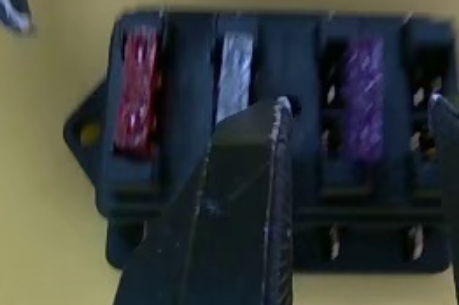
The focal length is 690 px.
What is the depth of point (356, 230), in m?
0.121
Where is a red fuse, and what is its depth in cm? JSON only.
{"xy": [135, 123], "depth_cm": 11.7}
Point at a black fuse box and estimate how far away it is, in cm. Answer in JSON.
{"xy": [365, 214], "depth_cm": 11.6}
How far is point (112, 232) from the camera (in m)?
0.122
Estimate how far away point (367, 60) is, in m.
0.122
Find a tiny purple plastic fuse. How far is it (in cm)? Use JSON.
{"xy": [365, 53], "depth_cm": 12.2}
